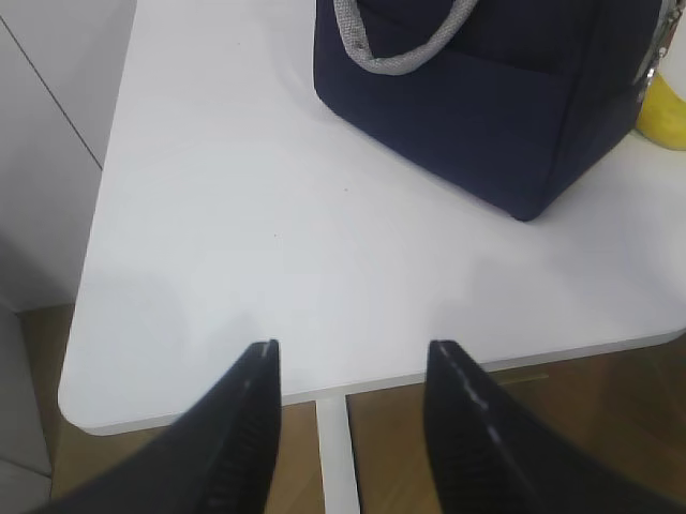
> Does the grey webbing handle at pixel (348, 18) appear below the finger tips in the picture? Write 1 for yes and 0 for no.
0
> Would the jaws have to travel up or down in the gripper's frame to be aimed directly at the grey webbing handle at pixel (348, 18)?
up
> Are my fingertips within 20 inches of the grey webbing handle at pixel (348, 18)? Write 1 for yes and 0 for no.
1
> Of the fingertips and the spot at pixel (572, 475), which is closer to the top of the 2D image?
the fingertips
